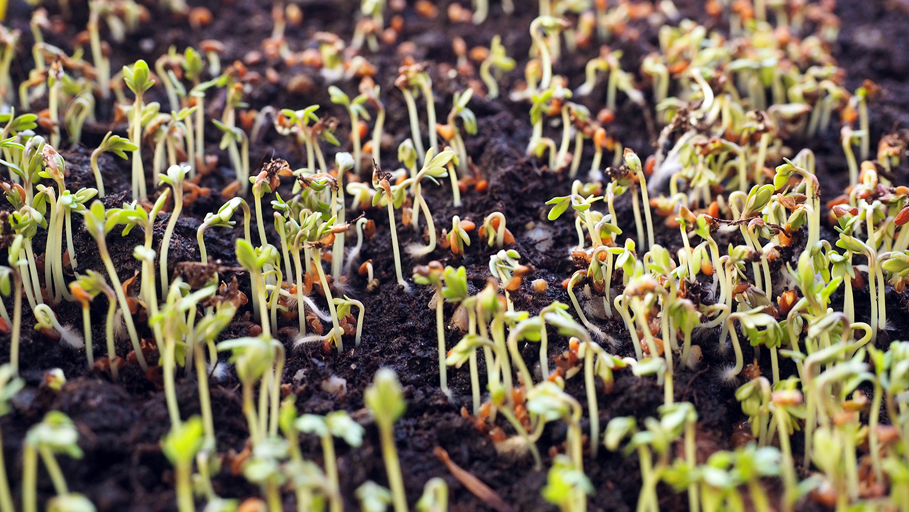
- How long is the sprout @ <172, 331>?
(A) 26 millimetres
(B) 13 millimetres
- (A)
- Looking at the sprout @ <172, 331>, how wide is it?
- 5 millimetres
- So how long's the green sprout @ <437, 283>?
- 22 millimetres
